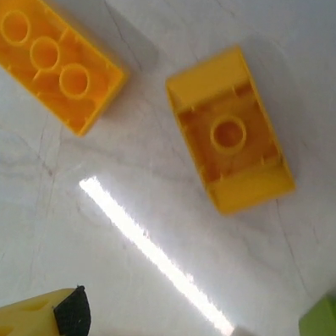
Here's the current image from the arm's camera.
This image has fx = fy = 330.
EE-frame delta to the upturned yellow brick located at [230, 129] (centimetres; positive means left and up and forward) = -0.5, 3.5, 5.1
